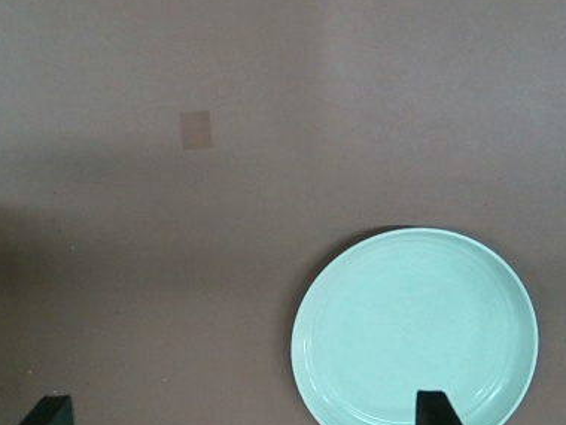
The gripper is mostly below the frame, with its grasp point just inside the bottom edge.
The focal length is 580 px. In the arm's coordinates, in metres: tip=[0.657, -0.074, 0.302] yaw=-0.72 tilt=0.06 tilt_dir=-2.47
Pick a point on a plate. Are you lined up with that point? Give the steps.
Plate: pixel (417, 309)
Where the gripper would land: (276, 210)
Offset right in the image ≈ 0.114 m
Offset up in the image ≈ -0.083 m
Image right, in the arm's axes = (cos(yaw), sin(yaw)) = (cos(-0.72), sin(-0.72)) = (0.752, -0.659)
Image up, in the arm's axes = (-sin(yaw), cos(yaw)) = (0.659, 0.752)
Move = offset right · image right + offset up · image up = 0.114 · (0.752, -0.659) + (-0.083) · (0.659, 0.752) = (0.031, -0.138) m
Goal = tip + move = (0.657, -0.074) + (0.031, -0.138) = (0.688, -0.212) m
Length of the move = √(0.031² + (-0.138)²) = 0.141 m
Lined up (within 0.02 m)? 0.141 ≥ 0.02, so no
